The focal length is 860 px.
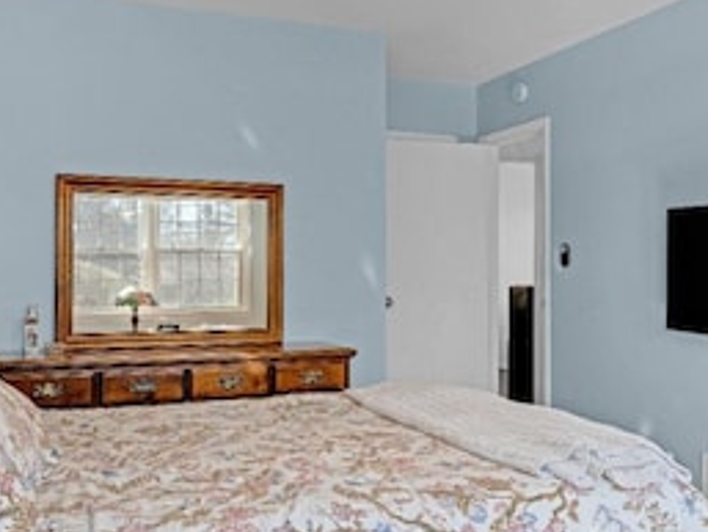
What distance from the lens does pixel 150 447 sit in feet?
7.81

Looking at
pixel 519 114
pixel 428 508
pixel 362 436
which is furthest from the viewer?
pixel 519 114

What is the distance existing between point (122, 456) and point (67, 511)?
509 millimetres

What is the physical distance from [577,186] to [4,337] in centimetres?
309

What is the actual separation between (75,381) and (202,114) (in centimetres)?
150

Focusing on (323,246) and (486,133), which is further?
(486,133)

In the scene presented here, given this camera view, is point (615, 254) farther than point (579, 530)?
Yes

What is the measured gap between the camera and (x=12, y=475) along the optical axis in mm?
1834

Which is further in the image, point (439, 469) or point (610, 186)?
point (610, 186)

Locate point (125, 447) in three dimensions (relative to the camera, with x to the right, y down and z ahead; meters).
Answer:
(-0.60, 0.49, 2.38)

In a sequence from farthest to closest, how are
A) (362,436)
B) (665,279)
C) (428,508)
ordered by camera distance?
1. (665,279)
2. (362,436)
3. (428,508)

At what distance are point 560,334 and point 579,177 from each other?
935mm

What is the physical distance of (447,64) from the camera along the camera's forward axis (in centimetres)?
549

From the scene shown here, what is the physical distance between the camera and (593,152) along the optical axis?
15.5 ft

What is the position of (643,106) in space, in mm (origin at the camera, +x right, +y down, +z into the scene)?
(1491, -816, 4321)

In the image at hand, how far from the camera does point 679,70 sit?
13.4 ft

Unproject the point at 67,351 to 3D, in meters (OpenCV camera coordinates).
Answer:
(-1.33, 0.41, 4.23)

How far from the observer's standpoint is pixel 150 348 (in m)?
4.39

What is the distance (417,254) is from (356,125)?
1168 millimetres

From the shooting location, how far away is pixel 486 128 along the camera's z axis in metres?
5.85

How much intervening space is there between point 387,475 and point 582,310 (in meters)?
3.15

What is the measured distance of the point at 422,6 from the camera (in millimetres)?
4345

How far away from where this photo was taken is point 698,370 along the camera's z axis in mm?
3915
